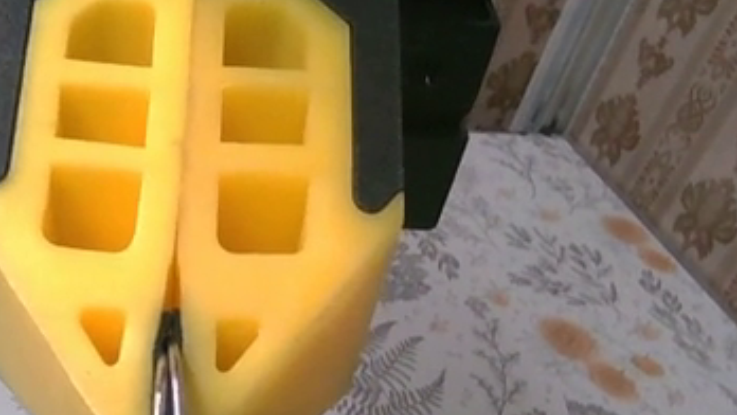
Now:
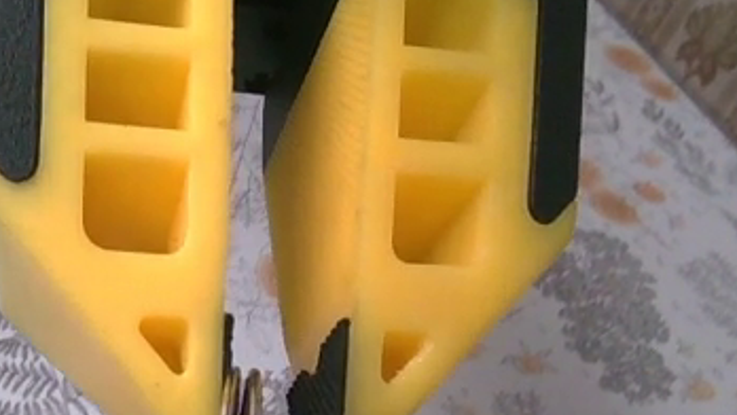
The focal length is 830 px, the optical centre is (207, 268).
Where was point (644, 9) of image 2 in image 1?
[641, 181]
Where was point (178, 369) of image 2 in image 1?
moved
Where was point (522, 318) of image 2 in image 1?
out of view
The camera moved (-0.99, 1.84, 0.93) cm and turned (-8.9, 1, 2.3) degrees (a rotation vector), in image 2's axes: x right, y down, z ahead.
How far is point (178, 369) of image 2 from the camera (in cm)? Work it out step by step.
In image 1: it moved, so can't triangulate
Estimated depth ~ 8.8 cm
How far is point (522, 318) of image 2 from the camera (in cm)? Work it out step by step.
In image 1: out of view, so can't triangulate
Estimated depth ~ 46.2 cm
